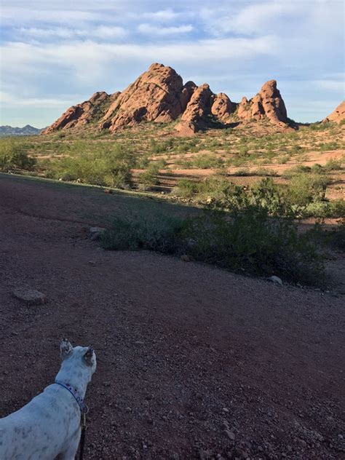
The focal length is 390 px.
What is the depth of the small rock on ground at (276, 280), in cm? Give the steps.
Opposite edges: (269, 277), (282, 284)
Actual size ≈ 33.4 cm
Size in pixels = √((282 − 269)² + (284 − 277)²) = 15 px
Distance = focal length × actual size / size in pixels = 390 × 33.4 / 15 = 868.4 cm
